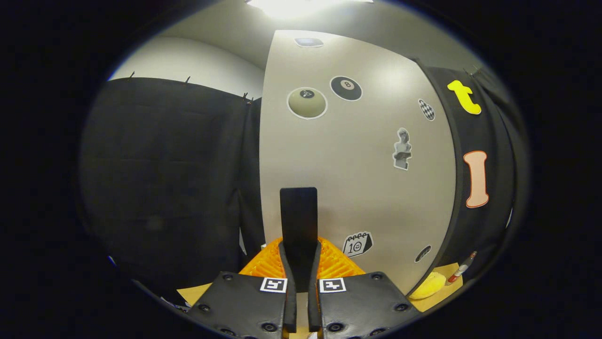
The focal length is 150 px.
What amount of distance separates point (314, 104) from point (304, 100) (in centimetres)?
1.3

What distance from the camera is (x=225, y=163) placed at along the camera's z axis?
38.01 inches

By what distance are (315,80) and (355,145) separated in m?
0.109

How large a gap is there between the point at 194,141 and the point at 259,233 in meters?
0.812

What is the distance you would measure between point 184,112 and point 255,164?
0.670 meters

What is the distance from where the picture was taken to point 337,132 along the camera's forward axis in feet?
0.529

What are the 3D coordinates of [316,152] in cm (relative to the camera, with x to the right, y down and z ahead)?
(1.1, -2.8, 15.8)

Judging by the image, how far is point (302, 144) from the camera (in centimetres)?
15.7

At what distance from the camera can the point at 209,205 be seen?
82.3 centimetres

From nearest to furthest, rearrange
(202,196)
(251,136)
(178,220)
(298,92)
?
(298,92)
(178,220)
(202,196)
(251,136)

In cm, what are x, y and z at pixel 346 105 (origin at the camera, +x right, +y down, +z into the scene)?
(4.9, -9.7, 16.4)

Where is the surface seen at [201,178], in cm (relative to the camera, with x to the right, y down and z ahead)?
(-65.4, 1.8, 80.7)

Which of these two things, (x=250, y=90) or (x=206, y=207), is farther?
(x=250, y=90)

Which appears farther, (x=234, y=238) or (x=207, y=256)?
(x=234, y=238)

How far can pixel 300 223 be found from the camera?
121 millimetres

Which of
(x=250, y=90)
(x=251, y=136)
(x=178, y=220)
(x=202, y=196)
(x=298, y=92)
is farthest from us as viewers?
(x=250, y=90)

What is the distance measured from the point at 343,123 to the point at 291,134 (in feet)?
0.200

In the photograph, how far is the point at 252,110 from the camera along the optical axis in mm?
1111

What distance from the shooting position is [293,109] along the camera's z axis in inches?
6.24

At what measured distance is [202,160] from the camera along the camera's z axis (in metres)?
0.826

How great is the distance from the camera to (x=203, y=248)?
0.717m

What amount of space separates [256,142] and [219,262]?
999mm

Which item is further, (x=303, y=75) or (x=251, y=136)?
(x=251, y=136)
